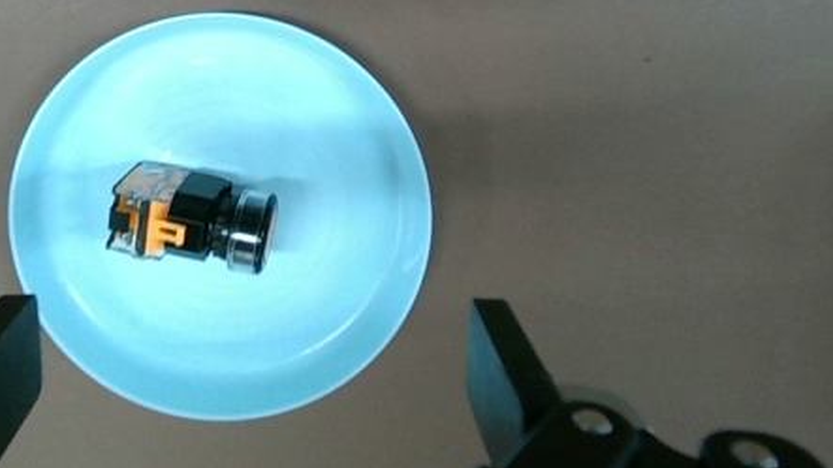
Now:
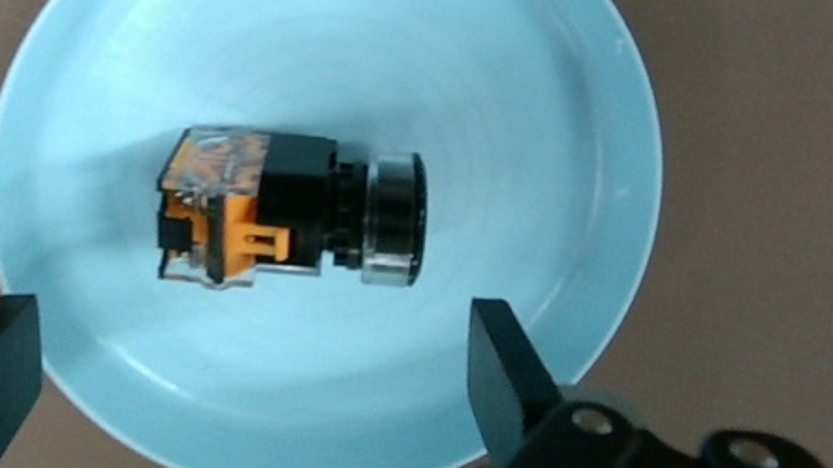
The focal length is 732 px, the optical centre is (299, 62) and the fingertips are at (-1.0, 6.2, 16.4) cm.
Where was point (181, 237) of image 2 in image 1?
[122, 224]
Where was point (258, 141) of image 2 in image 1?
[181, 174]
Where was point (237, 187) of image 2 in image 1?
[159, 197]
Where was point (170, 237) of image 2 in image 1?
[116, 223]
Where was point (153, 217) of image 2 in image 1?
[108, 210]
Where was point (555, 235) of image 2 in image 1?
[371, 256]
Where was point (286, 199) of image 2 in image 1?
[186, 209]
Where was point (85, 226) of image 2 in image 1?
[68, 211]
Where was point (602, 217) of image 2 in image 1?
[401, 246]
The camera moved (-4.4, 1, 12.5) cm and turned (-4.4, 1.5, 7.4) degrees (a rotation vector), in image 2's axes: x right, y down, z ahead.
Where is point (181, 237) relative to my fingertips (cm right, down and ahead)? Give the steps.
Match in image 1: (122, 224)
Lens distortion: small
Without the rotation = (122, 224) rotated by (4.4, -1.5, -7.4) degrees = (123, 189)
Shift in x = 123 - 181 = -58 px
Pixels from centre = 123 - 299 = -176 px
Depth = (focal length · move right - pixels from centre · move ahead) / shift = (732 · (-4.4) - (-176) · 12.5) / (-58) = (-3220.8 - (-2200)) / (-58) = -1020.8 / (-58) = 17.6 cm
Right of the camera = (x - centre x) · depth / focal length = (181 - 299) · 17.6 / 732 = -2.8 cm
Down from the camera = (y - centre y) · depth / focal length = (237 - 62) · 17.6 / 732 = 4.2 cm
Offset = (right, down, depth) - fingertips = (-2.8, 4.2, 17.6) - (-1.0, 6.2, 16.4) = (-1.8, -2.0, 1.2) cm
Between the fingers? no
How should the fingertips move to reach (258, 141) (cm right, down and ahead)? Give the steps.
Match in image 1: (181, 174)
Lens distortion: small
Without the rotation = (181, 174) rotated by (4.4, -1.5, -7.4) degrees = (174, 133)
Shift in x = 174 - 258 = -84 px
Pixels from centre = 174 - 299 = -125 px
Depth = (focal length · move right - pixels from centre · move ahead) / shift = (732 · (-4.4) - (-125) · 12.5) / (-84) = (-3220.8 - (-1562.5)) / (-84) = -1658.3 / (-84) = 19.7 cm
Right of the camera = (x - centre x) · depth / focal length = (258 - 299) · 19.7 / 732 = -1.1 cm
Down from the camera = (y - centre y) · depth / focal length = (141 - 62) · 19.7 / 732 = 2.1 cm
Offset = (right, down, depth) - fingertips = (-1.1, 2.1, 19.7) - (-1.0, 6.2, 16.4) = (-0.1, -4.1, 3.3) cm
Between the fingers? no
